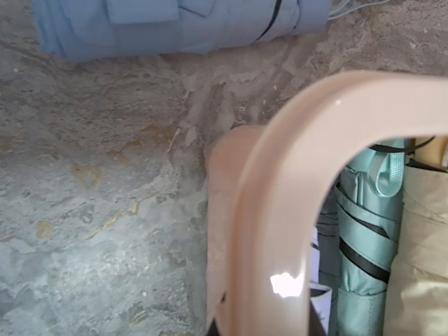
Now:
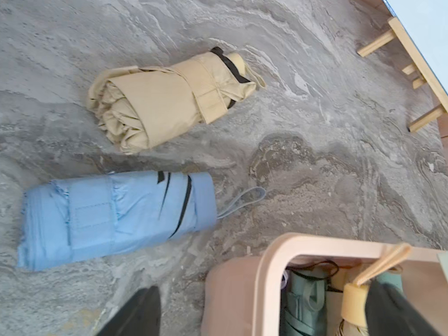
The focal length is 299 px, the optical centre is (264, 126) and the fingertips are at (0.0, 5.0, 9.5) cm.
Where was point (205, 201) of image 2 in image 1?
out of view
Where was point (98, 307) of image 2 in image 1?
[170, 126]
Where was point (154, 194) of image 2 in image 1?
out of view
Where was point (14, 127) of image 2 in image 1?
out of view
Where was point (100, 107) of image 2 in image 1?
out of view
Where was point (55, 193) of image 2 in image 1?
out of view
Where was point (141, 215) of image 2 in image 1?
out of view
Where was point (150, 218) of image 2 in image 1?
out of view
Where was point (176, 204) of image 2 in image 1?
out of view
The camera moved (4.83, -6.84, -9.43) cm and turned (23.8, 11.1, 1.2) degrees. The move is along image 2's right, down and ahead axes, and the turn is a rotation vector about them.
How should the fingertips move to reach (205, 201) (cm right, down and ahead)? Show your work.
Same point in image 1: out of view, so can't triangulate
Estimated depth: about 29.2 cm
Right of the camera: about -5.7 cm
Down from the camera: about 6.8 cm
From the fingertips = (right, down, depth) - fingertips = (-5.7, 6.8, 29.2) - (0.0, 5.0, 9.5) = (-5.7, 1.8, 19.7) cm
Between the fingers? no
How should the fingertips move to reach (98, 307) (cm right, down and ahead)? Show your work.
Same point in image 1: (170, 126)
Lens distortion: small, but non-square pixels can throw off triangulation
Estimated depth: about 24.6 cm
Right of the camera: about -13.6 cm
Down from the camera: about 13.9 cm
From the fingertips = (right, down, depth) - fingertips = (-13.6, 13.9, 24.6) - (0.0, 5.0, 9.5) = (-13.6, 8.9, 15.1) cm
Between the fingers? no
